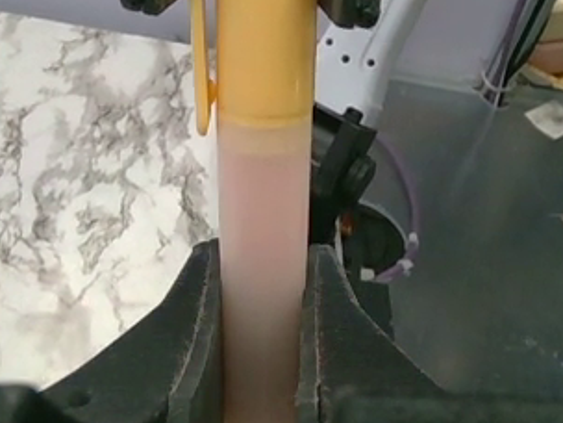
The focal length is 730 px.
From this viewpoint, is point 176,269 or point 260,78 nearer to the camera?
point 260,78

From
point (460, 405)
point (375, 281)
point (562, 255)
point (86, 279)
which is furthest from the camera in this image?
point (562, 255)

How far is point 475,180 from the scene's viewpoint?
0.742 meters

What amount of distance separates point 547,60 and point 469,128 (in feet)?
0.468

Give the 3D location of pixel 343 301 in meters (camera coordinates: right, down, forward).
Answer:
(0.009, 0.013, 0.110)

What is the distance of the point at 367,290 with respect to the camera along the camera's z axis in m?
0.608

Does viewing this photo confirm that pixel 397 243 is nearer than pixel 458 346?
No

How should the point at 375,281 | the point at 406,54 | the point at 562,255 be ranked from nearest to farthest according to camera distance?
1. the point at 375,281
2. the point at 562,255
3. the point at 406,54

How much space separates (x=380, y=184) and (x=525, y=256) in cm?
15.2

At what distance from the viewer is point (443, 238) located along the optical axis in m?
0.673

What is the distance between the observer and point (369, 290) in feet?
1.982

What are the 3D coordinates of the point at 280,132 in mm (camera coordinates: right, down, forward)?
(0, -11, 103)

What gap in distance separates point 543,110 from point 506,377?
41.1cm

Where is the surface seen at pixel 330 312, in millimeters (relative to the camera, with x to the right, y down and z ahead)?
(7, 14, 105)

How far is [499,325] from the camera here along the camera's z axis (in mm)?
615

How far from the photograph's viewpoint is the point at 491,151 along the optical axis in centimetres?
78.2

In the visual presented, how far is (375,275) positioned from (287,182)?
525mm

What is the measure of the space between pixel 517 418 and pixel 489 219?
2.294 ft

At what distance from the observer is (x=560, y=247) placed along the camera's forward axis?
700mm

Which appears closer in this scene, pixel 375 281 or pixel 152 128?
pixel 375 281

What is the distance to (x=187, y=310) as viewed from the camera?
0.350 ft

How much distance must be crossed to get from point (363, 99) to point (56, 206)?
27.3 cm

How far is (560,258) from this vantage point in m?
0.689
